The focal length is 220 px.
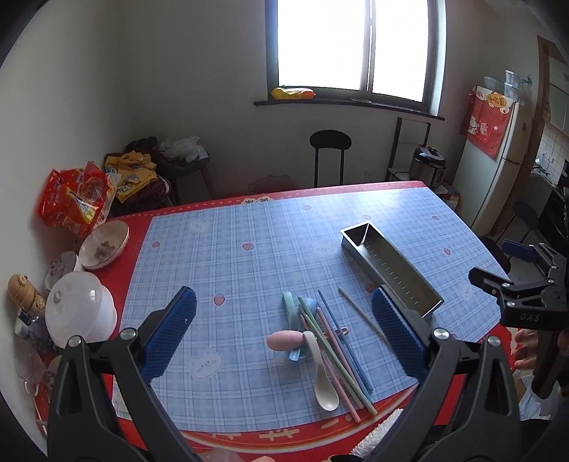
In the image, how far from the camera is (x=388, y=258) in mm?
501

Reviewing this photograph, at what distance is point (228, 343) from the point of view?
355 mm

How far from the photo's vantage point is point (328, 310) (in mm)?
393

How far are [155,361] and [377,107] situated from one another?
5.415 feet

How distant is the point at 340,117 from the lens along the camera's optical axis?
1285 millimetres

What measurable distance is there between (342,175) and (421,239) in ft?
2.75

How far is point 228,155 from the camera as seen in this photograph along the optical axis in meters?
1.29

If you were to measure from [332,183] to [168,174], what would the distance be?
1.11 m

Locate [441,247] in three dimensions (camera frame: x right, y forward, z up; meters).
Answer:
(0.463, 0.524, -0.056)

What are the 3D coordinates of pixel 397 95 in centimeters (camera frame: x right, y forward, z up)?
(91.3, 136.0, 108.0)

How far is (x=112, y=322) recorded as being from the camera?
32.9cm

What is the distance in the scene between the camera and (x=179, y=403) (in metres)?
0.25

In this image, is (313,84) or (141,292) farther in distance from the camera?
(313,84)

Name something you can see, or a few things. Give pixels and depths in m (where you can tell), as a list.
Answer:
- pink spoon [283, 340]: 0.329 m
- white lid [80, 311]
- green spoon [290, 307]: 0.395 m
- tabletop [235, 256]: 0.519 m
- white spoon [322, 373]: 0.294 m

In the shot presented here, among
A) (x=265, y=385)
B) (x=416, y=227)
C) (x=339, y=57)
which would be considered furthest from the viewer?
(x=339, y=57)

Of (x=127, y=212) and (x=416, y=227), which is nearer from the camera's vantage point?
(x=416, y=227)

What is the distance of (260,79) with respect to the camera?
104.8cm

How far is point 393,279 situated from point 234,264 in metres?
0.37
